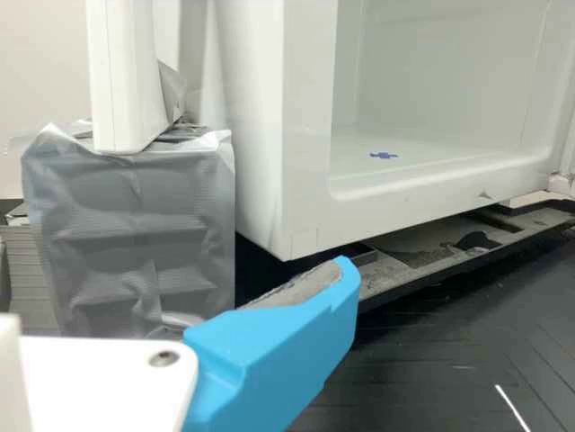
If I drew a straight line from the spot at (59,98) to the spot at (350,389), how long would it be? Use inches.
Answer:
32.6 inches
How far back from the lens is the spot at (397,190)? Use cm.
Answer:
27.3 centimeters
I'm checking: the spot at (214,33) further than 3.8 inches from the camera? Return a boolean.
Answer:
true
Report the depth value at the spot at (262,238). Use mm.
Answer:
248 millimeters
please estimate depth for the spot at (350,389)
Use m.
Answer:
0.215 meters
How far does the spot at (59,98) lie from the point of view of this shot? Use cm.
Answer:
79.2 centimeters
